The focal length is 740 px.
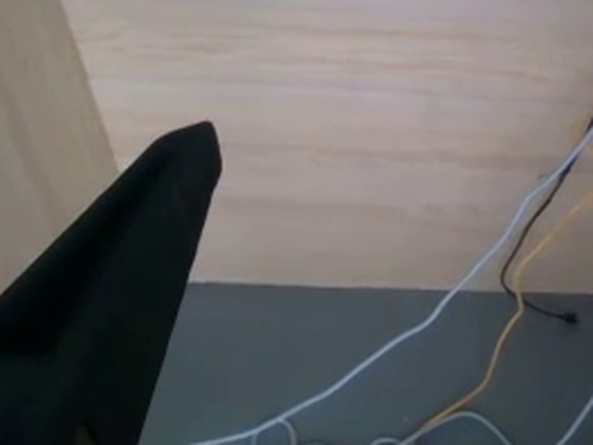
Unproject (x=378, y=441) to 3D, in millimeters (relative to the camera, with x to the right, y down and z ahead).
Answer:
(129, 335, 1161)

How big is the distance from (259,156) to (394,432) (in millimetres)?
468

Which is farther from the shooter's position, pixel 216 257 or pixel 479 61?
pixel 216 257

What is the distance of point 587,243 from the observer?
1.154 m

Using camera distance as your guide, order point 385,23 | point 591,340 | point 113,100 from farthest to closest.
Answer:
1. point 591,340
2. point 113,100
3. point 385,23

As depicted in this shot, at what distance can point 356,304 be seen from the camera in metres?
1.297

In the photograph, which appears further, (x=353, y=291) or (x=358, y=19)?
(x=353, y=291)

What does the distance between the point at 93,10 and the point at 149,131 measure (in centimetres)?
19.8

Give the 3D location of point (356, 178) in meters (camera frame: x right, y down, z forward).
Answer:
(0.090, -0.062, 1.106)

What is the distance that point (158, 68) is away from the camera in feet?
3.252

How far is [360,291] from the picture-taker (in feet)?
4.299

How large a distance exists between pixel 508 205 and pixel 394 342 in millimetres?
307

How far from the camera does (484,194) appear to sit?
3.595 feet

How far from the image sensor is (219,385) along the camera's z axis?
125.0 cm

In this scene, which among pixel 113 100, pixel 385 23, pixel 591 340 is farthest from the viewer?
pixel 591 340

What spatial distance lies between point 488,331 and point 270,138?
495mm

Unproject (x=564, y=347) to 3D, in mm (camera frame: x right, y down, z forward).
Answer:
(445, 212, 1201)

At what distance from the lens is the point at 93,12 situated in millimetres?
936

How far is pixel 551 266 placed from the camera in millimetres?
1208

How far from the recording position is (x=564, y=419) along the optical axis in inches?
44.72

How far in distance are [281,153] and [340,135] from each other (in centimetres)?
9.3

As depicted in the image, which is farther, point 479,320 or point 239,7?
point 479,320

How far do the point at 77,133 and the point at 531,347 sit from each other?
75.6 centimetres
